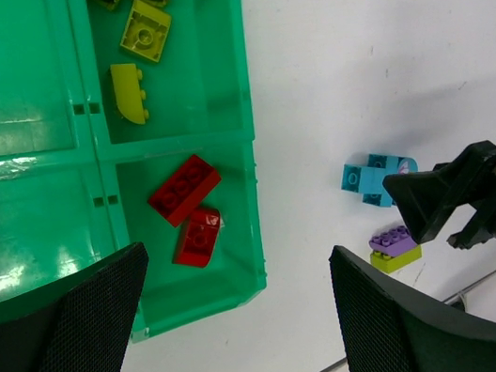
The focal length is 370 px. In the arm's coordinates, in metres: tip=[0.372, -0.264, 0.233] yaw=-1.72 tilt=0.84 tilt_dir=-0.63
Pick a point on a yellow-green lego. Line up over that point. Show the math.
Yellow-green lego: at (147, 27)
Spot straight below the gripper: (138, 191)
Gap right in the image ≈ 0.008 m
Gap up in the image ≈ 0.140 m
Image right, in the arm's axes = (cos(yaw), sin(yaw)) = (cos(-1.72), sin(-1.72)) = (-0.149, -0.989)
Image up, in the arm's axes = (-sin(yaw), cos(yaw)) = (0.989, -0.149)
Move = gap right × image right + gap up × image up = 0.008 × (-0.149, -0.989) + 0.140 × (0.989, -0.149) = (0.137, -0.029) m
Goal = tip + move = (0.372, -0.264) + (0.137, -0.029) = (0.509, -0.293) m
Distance to move = √(0.137² + (-0.029)²) = 0.140 m
Lined up already (within 0.02 m)? 0.140 ≥ 0.02, so no
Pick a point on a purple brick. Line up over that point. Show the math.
Purple brick: at (395, 241)
Spot straight below the gripper: (138, 191)
Gap right in the image ≈ 0.318 m
Gap up in the image ≈ -0.080 m
Image right, in the arm's axes = (cos(yaw), sin(yaw)) = (cos(-1.72), sin(-1.72)) = (-0.149, -0.989)
Image up, in the arm's axes = (-sin(yaw), cos(yaw)) = (0.989, -0.149)
Move = gap right × image right + gap up × image up = 0.318 × (-0.149, -0.989) + (-0.080) × (0.989, -0.149) = (-0.127, -0.303) m
Goal = tip + move = (0.372, -0.264) + (-0.127, -0.303) = (0.245, -0.567) m
Distance to move = √((-0.127)² + (-0.303)²) = 0.329 m
Lined up already (within 0.02 m)? 0.329 ≥ 0.02, so no
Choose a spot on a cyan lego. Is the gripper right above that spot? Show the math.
Cyan lego: at (360, 179)
Spot straight below the gripper: (138, 191)
Gap right in the image ≈ 0.250 m
Gap up in the image ≈ 0.004 m
Image right, in the arm's axes = (cos(yaw), sin(yaw)) = (cos(-1.72), sin(-1.72)) = (-0.149, -0.989)
Image up, in the arm's axes = (-sin(yaw), cos(yaw)) = (0.989, -0.149)
Move = gap right × image right + gap up × image up = 0.250 × (-0.149, -0.989) + 0.004 × (0.989, -0.149) = (-0.033, -0.248) m
Goal = tip + move = (0.372, -0.264) + (-0.033, -0.248) = (0.339, -0.512) m
Distance to move = √((-0.033)² + (-0.248)²) = 0.250 m
Lined up (within 0.02 m)? 0.250 ≥ 0.02, so no
